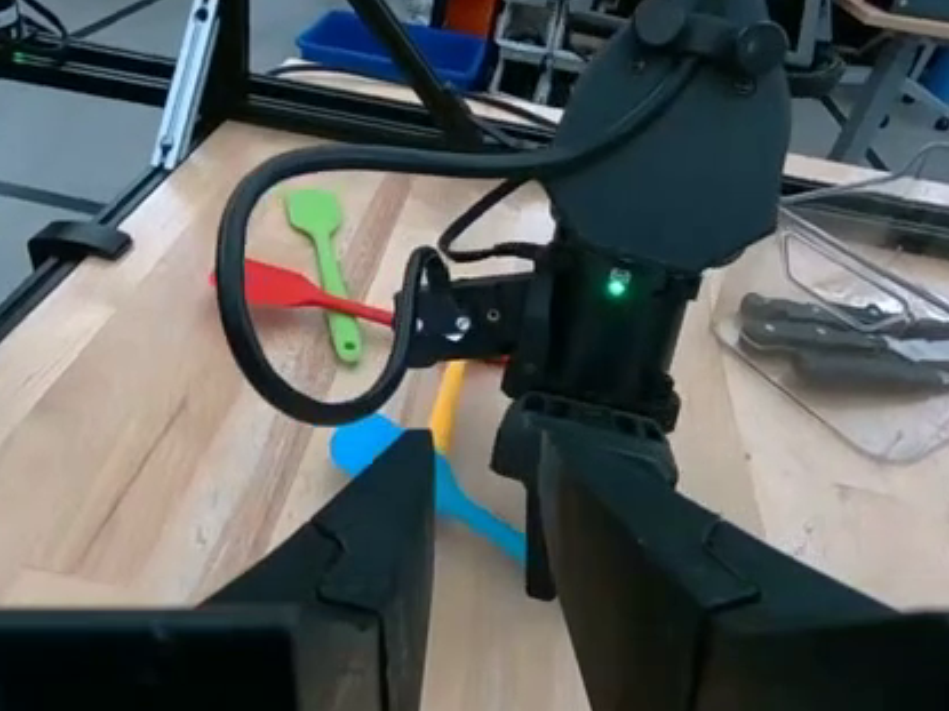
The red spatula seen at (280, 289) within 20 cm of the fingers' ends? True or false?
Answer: False
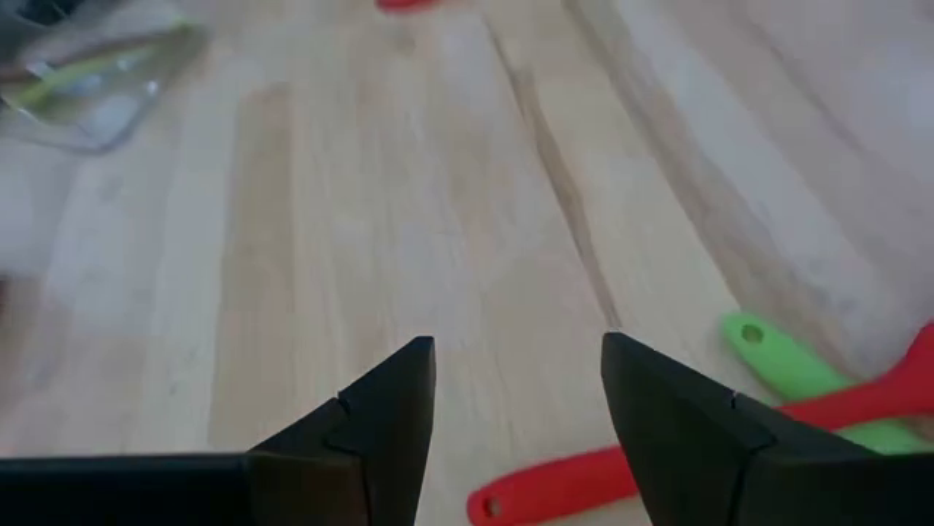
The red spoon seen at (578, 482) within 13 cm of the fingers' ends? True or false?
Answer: True
